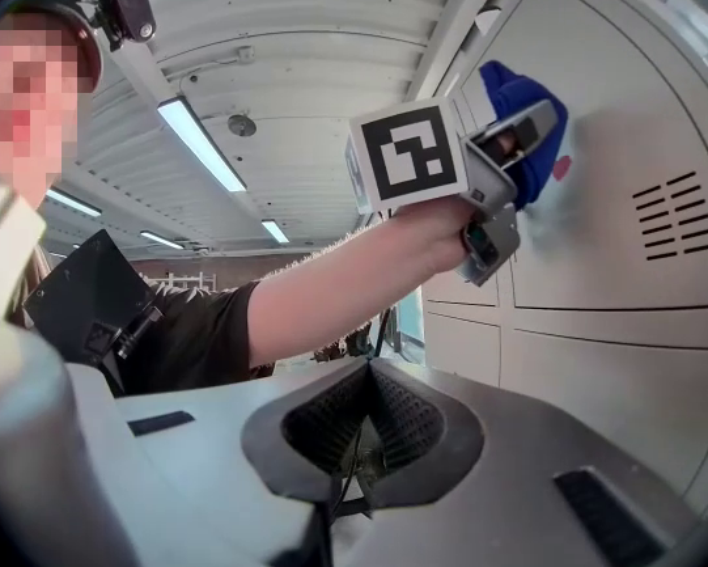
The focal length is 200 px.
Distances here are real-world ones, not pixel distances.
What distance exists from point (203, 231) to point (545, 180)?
4787 millimetres

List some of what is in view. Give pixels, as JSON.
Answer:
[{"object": "cloth", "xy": [522, 97]}]

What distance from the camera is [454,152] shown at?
0.096 meters

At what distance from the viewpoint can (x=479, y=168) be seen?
0.100 m

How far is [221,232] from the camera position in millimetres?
3677

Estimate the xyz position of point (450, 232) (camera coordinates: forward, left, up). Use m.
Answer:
(0.140, -0.076, 0.039)

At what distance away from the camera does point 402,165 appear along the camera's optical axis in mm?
107

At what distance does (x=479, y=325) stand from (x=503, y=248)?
8.82 inches

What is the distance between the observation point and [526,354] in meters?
0.208

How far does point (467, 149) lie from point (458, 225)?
58 millimetres

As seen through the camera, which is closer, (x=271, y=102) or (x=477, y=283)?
(x=477, y=283)

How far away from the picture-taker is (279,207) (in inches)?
117.94

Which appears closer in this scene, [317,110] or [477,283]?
[477,283]

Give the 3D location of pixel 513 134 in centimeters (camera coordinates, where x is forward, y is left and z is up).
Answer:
(9.3, -11.4, 10.7)

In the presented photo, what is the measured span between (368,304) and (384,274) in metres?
0.033

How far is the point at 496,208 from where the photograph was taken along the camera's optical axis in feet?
0.368

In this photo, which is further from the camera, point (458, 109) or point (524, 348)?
point (458, 109)

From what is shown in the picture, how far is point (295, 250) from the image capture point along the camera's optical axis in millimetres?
4653
